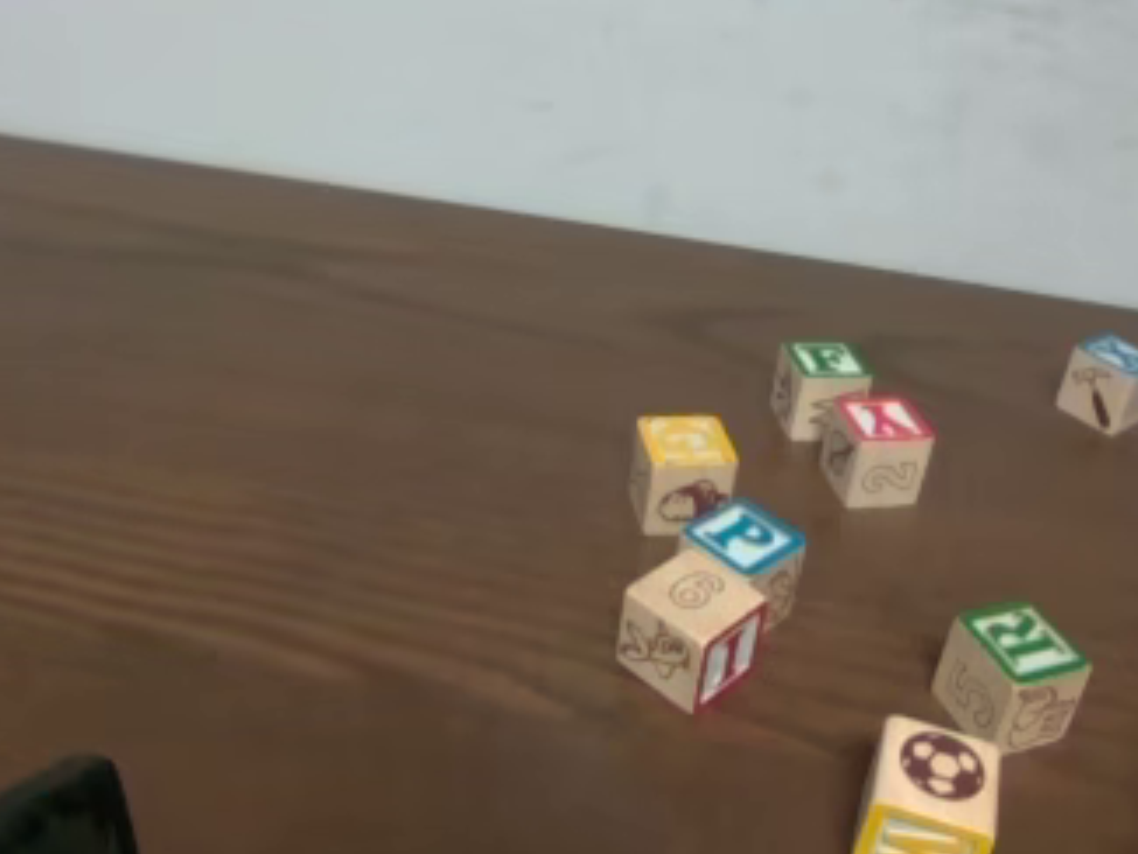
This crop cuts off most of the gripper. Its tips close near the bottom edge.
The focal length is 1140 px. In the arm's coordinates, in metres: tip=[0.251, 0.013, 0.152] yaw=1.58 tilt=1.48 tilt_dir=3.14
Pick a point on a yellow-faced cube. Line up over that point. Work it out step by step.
Yellow-faced cube: pixel (933, 775)
Going straight down, the gripper lands: below the image
Offset right in the image ~ 0.082 m
Offset up in the image ~ 0.128 m
Image right, in the arm's axes = (cos(yaw), sin(yaw)) = (cos(1.58), sin(1.58)) = (-0.009, 1.000)
Image up, in the arm's axes = (-sin(yaw), cos(yaw)) = (-1.000, -0.009)
Move = offset right * image right + offset up * image up = 0.082 * (-0.009, 1.000) + 0.128 * (-1.000, -0.009) = (-0.129, 0.081) m
New position = tip + move = (0.251, 0.013) + (-0.129, 0.081) = (0.122, 0.094) m
Length of the move = sqrt((-0.129)**2 + 0.081**2) = 0.152 m
Lined up before the move (within 0.02 m)? 0.152 >= 0.02, so no
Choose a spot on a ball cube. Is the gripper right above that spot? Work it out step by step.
Ball cube: pixel (1010, 666)
Going straight down, the gripper lands: below the image
Offset right in the image ~ 0.113 m
Offset up in the image ~ 0.170 m
Image right, in the arm's axes = (cos(yaw), sin(yaw)) = (cos(1.58), sin(1.58)) = (-0.009, 1.000)
Image up, in the arm's axes = (-sin(yaw), cos(yaw)) = (-1.000, -0.009)
Move = offset right * image right + offset up * image up = 0.113 * (-0.009, 1.000) + 0.170 * (-1.000, -0.009) = (-0.171, 0.111) m
New position = tip + move = (0.251, 0.013) + (-0.171, 0.111) = (0.080, 0.124) m
Length of the move = sqrt((-0.171)**2 + 0.111**2) = 0.204 m
Lined up (within 0.02 m)? 0.204 >= 0.02, so no
